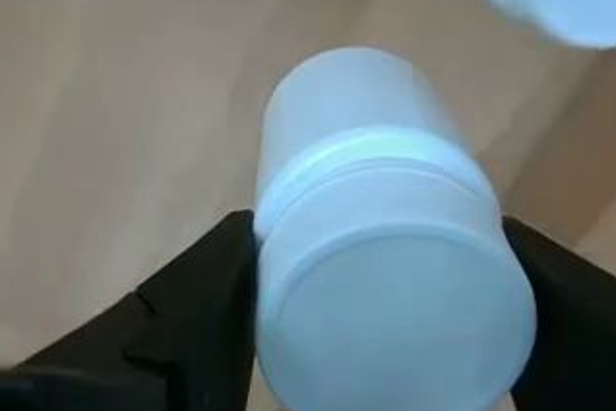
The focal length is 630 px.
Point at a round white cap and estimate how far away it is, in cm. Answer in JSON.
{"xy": [394, 328], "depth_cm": 7.6}
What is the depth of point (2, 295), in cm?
21.9
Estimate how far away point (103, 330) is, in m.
0.065
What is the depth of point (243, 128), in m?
0.201
